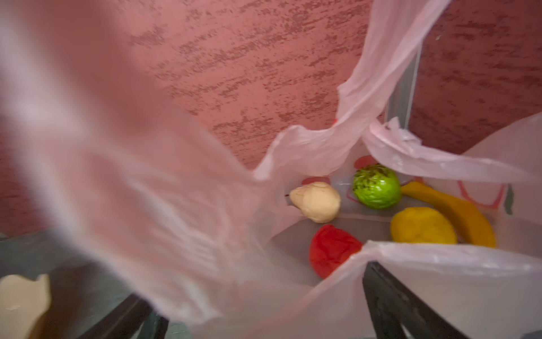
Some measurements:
Fingertips: closer than 0.15 meters to the beige lumpy fruit at [315, 198]?
No.

